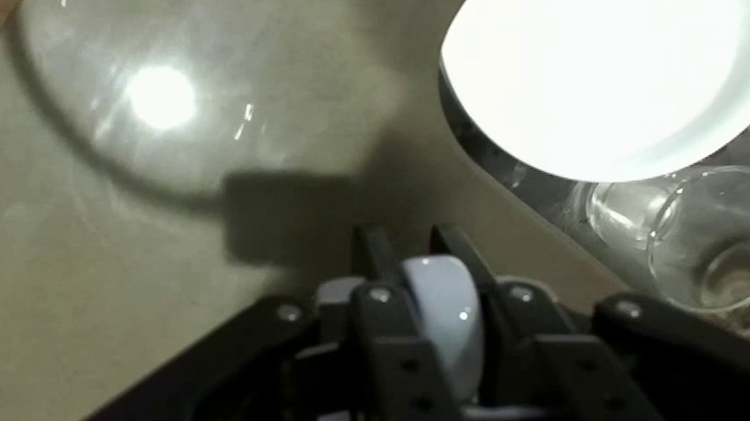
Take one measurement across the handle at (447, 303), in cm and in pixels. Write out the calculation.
Physical span ≈ 3.0 cm
Endpoints: (431, 255), (477, 392)
Span in the image = √((477 - 431)² + (392 - 255)²) = 145 px
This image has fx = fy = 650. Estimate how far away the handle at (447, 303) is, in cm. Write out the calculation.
Depth = focal length × physical span / span in the image = 650 × 3.0 / 145 = 13.4 cm
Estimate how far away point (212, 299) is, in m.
0.197
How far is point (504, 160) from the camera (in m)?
0.321
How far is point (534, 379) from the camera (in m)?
0.102
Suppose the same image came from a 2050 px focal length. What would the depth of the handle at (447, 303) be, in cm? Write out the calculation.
Depth = focal length × physical span / span in the image = 2050 × 3.0 / 145 = 42.4 cm
